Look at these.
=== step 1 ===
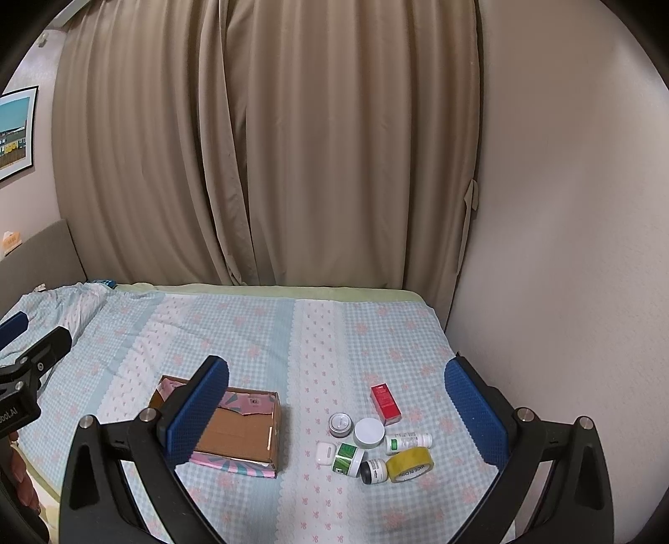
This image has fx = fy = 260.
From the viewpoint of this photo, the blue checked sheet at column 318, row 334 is 0.82 m away.
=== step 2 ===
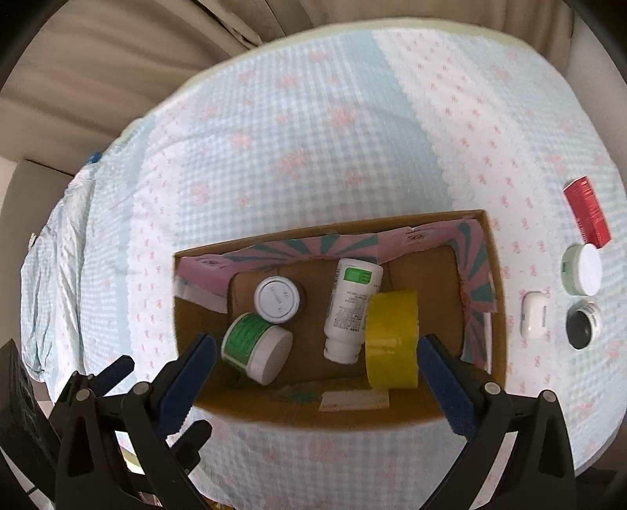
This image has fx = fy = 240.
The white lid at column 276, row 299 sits 0.25 m from the camera.
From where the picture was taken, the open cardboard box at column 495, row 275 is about 0.15 m away.
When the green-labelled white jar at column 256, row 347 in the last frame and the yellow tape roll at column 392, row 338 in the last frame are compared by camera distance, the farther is the green-labelled white jar.
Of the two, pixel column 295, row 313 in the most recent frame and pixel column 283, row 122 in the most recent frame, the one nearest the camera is pixel column 295, row 313 in the most recent frame.
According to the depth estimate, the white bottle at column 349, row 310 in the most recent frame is 0.22 m from the camera.
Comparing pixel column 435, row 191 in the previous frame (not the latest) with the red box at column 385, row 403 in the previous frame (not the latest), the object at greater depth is pixel column 435, row 191 in the previous frame (not the latest).
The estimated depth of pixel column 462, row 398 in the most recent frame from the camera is 0.06 m.
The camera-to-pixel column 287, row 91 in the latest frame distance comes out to 0.34 m.
